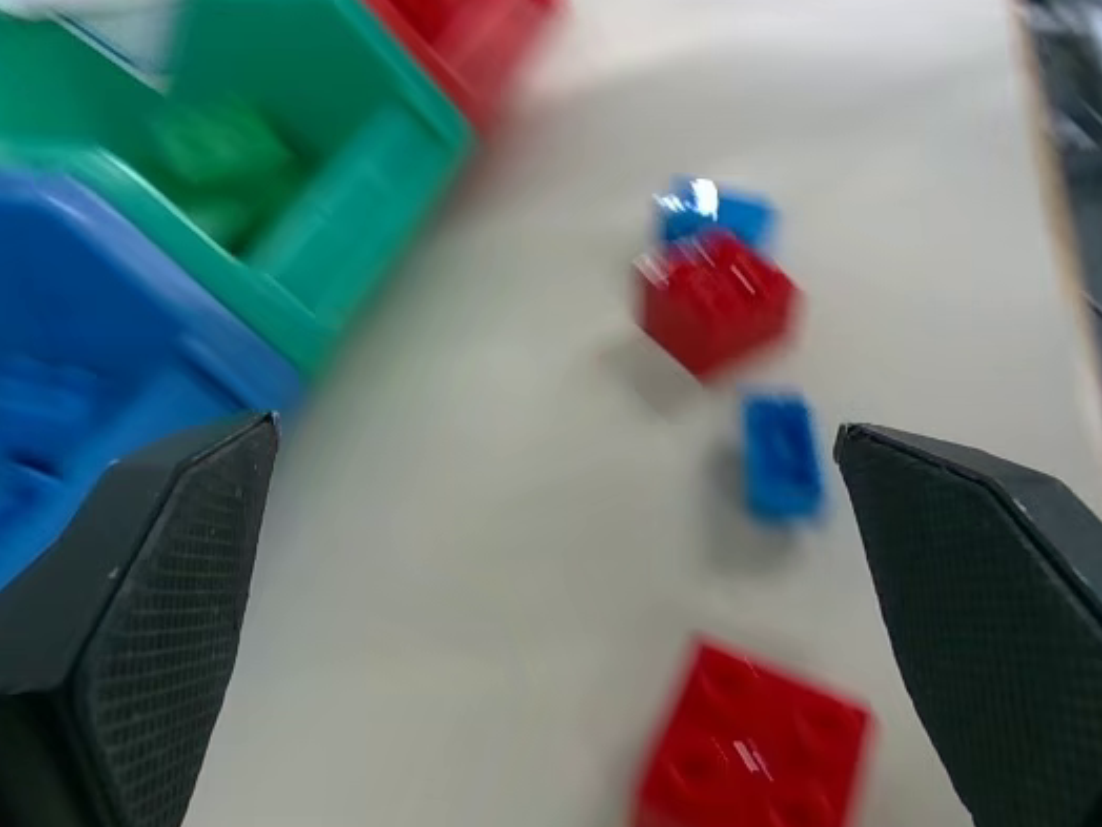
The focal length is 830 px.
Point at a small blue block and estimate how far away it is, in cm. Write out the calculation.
Pixel: (695, 207)
Opposite edges: (656, 208), (775, 219)
Size in the image = sqrt((775 - 656)^2 + (219 - 208)^2) = 120 px
Physical size: about 3.5 cm
Depth = focal length * physical size / size in the image = 830 * 3.5 / 120 = 24.2 cm
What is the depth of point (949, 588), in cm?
7.9
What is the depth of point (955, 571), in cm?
7.8
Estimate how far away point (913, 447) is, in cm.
8.8
